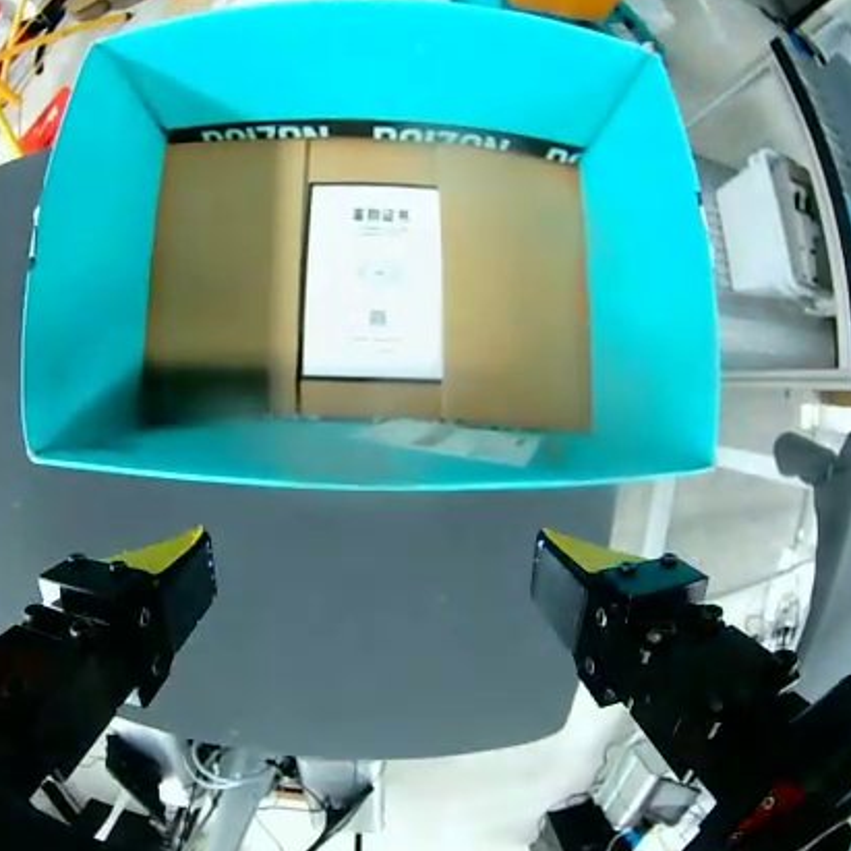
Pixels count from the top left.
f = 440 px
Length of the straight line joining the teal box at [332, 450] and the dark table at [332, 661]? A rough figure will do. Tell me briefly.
Around 0.25 m.
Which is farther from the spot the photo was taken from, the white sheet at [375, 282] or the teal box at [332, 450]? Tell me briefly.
That's the white sheet.
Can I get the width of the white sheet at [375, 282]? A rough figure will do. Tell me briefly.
Just about 0.11 m.
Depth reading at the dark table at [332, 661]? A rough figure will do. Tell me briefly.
It's about 0.35 m away.
